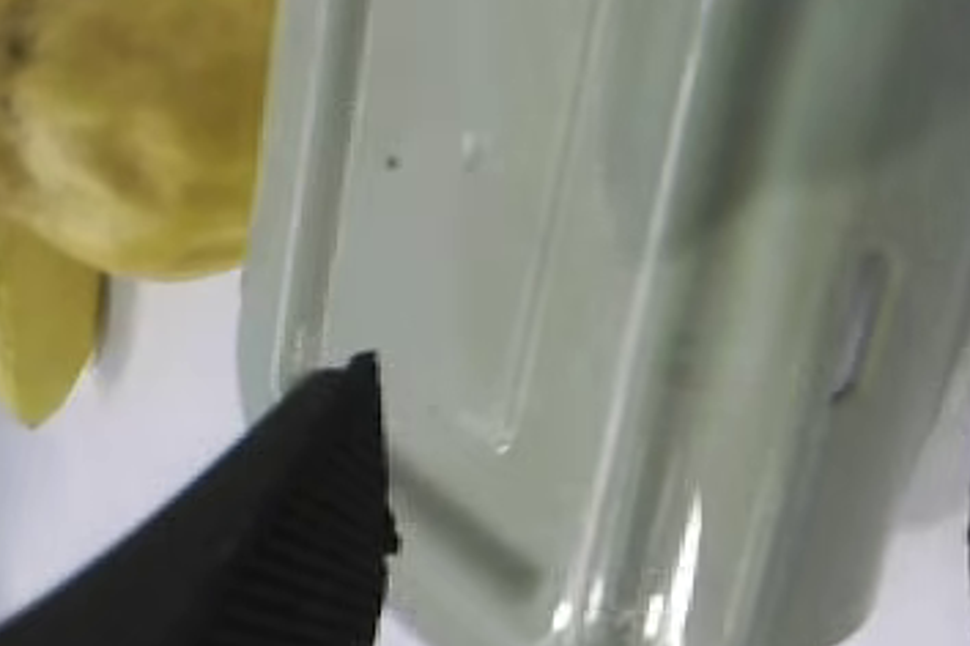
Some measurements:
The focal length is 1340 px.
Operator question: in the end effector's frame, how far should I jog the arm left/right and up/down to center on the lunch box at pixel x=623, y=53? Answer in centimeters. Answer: 0.5cm left, 2.5cm up
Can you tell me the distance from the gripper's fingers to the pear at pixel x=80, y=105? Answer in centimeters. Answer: approx. 15.8cm
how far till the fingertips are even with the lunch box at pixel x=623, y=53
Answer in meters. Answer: approx. 0.037m
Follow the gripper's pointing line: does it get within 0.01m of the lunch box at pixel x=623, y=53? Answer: no
